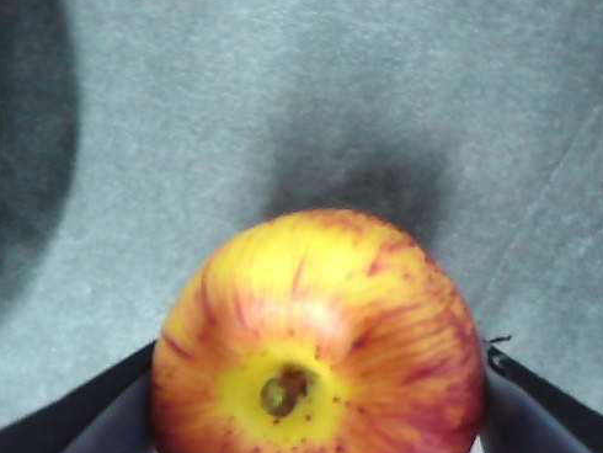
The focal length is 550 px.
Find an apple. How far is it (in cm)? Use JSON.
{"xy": [316, 368], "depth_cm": 9.8}
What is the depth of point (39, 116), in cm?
16.6
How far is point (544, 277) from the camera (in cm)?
16.0
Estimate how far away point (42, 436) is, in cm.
8.5
